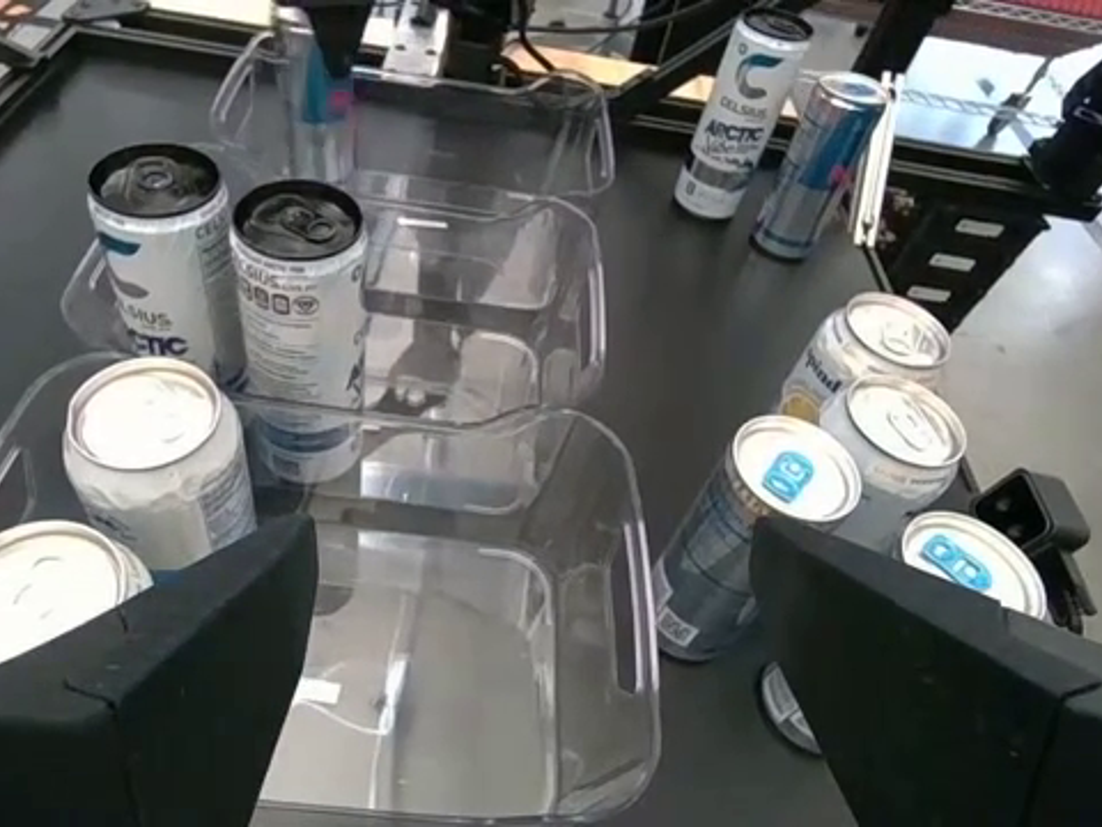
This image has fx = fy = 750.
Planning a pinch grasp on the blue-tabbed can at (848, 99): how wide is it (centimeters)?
Approximately 5.2 cm.
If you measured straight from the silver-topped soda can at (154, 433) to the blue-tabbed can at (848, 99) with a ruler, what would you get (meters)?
Estimated: 0.515 m.
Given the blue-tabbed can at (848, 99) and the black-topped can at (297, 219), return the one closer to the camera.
The black-topped can, it seems.
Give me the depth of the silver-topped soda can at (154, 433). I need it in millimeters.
The camera is 274 mm from the silver-topped soda can at (154, 433).
